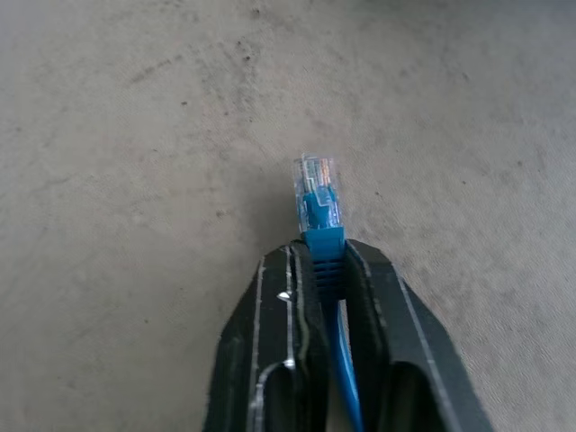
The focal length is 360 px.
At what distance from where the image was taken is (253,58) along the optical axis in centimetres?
12.8

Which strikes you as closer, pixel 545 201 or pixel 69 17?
pixel 545 201

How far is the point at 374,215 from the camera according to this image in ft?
0.361

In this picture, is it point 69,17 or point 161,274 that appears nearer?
point 161,274

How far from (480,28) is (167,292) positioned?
13.9cm

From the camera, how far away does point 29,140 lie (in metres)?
0.121

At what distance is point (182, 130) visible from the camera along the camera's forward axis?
120 millimetres

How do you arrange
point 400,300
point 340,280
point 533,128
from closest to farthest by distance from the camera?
1. point 400,300
2. point 340,280
3. point 533,128

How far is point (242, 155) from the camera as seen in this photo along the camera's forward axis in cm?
11.7

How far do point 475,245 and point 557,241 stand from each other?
0.024 m

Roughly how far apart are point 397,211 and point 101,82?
113mm

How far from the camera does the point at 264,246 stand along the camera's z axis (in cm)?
10.7

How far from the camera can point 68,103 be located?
0.125 metres

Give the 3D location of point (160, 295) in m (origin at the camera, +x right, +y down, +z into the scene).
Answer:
(-0.035, 0.023, 0.101)

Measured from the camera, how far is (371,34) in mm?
128

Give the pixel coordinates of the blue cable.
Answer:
(321, 217)

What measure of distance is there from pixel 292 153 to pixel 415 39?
63mm

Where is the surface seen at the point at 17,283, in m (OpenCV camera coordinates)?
(-0.079, 0.020, 0.104)
